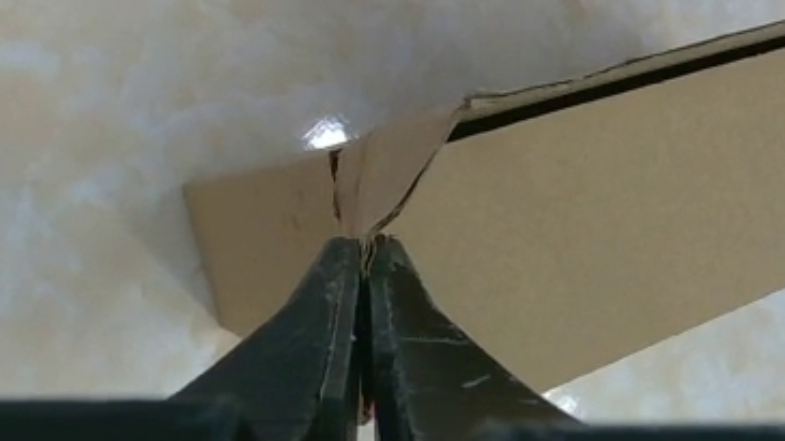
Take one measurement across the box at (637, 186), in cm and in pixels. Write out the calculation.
Real span ≈ 6.4 cm
Opposite edges: (609, 72), (674, 333)
Span in pixels = √((674 - 609)² + (333 - 72)²) = 269 px
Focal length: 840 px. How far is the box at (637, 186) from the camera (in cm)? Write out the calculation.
Distance from the camera = focal length · real span / span in pixels = 840 · 6.4 / 269 = 20.0 cm
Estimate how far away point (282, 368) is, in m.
0.089
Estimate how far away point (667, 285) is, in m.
0.199
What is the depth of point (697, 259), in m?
0.202
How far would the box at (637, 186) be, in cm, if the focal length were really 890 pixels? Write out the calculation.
Distance from the camera = focal length · real span / span in pixels = 890 · 6.4 / 269 = 21.2 cm
